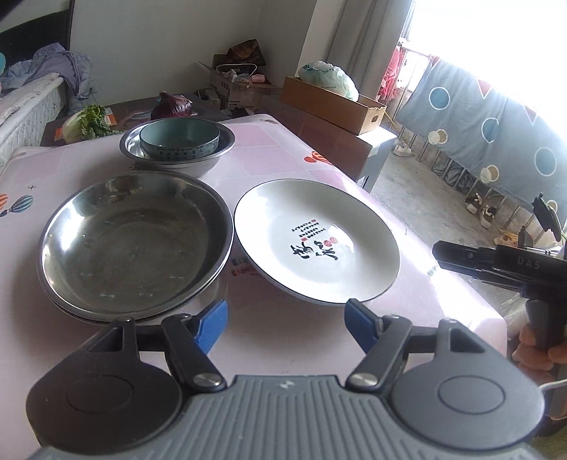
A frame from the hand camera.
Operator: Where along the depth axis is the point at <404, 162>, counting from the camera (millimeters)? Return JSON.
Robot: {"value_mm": 2097}
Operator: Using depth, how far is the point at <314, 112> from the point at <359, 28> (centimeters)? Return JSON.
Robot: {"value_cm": 81.3}
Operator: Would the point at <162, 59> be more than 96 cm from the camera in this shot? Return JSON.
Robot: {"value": true}
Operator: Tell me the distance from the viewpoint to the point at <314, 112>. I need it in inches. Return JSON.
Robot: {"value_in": 38.4}
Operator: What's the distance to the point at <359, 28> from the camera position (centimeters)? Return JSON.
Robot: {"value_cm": 113.3}
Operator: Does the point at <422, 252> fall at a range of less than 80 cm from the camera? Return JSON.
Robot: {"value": true}
